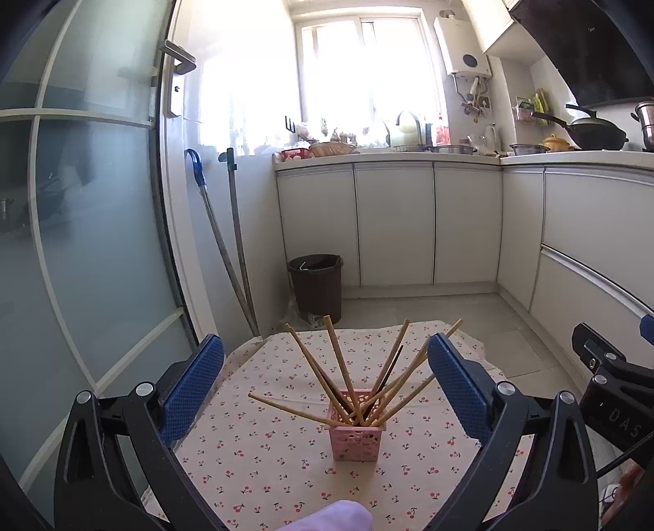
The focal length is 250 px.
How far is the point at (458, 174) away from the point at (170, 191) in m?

approximately 1.218 m

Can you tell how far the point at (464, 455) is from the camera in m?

approximately 0.261 m

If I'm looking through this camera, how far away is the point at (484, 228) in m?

approximately 1.138 m

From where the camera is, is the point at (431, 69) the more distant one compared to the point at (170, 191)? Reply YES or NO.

YES

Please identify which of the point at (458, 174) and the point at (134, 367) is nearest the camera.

the point at (134, 367)

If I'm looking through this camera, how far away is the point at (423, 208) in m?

approximately 1.170 m

